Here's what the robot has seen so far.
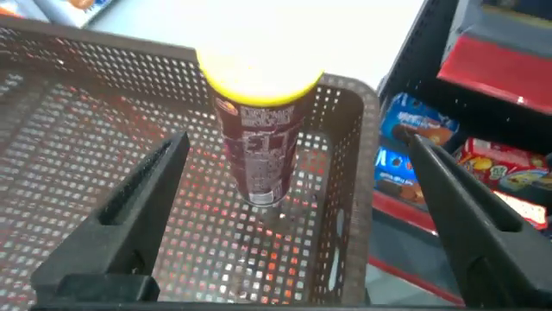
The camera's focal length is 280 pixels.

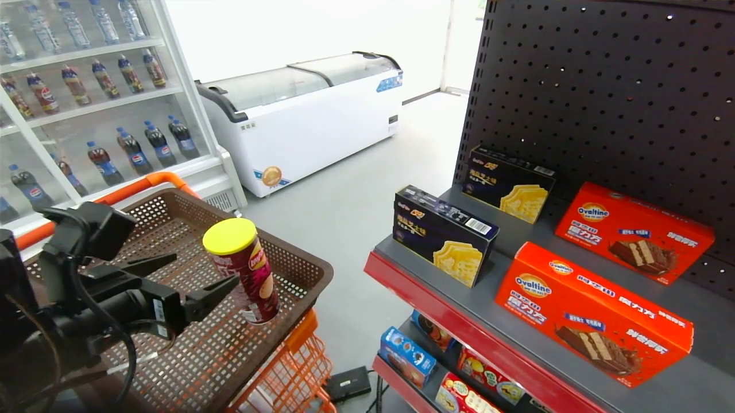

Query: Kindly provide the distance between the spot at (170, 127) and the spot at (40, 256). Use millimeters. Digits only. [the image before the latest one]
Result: 202
